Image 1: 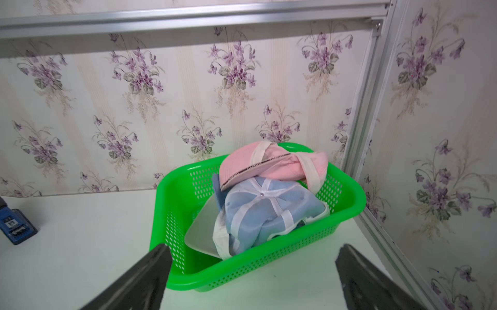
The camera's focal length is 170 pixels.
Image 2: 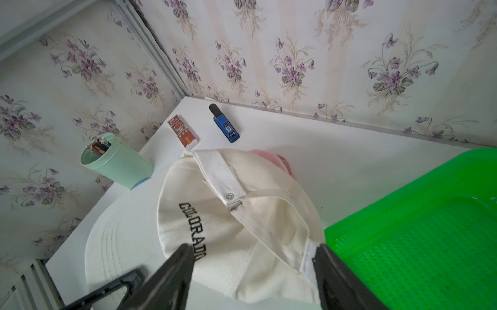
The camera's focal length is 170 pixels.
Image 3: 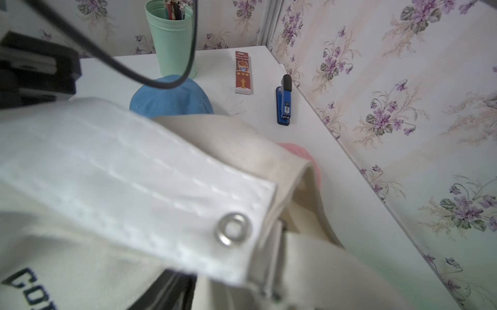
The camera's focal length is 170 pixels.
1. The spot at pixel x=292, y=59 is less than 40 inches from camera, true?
Yes
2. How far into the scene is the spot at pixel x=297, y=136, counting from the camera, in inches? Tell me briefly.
Maybe 20.1 inches.
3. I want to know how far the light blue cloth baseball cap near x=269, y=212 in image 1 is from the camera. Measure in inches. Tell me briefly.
Somewhere near 10.7 inches.
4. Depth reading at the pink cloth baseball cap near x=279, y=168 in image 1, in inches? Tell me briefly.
Approximately 13.1 inches.
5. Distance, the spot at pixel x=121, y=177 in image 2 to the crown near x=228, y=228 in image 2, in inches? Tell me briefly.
Straight line: 18.9 inches.
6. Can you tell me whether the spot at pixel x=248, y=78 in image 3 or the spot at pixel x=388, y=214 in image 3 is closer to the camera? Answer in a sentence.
The spot at pixel x=388, y=214 in image 3 is the nearer one.
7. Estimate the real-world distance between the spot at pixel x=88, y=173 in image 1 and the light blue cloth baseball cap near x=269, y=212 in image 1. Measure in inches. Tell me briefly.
Approximately 22.7 inches.
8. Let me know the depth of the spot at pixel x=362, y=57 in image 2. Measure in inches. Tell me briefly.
Its depth is about 15.0 inches.
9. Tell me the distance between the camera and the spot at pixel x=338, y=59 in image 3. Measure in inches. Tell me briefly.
About 20.0 inches.
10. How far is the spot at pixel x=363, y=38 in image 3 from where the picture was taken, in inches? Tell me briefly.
17.3 inches from the camera.
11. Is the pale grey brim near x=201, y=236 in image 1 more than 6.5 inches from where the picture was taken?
Yes
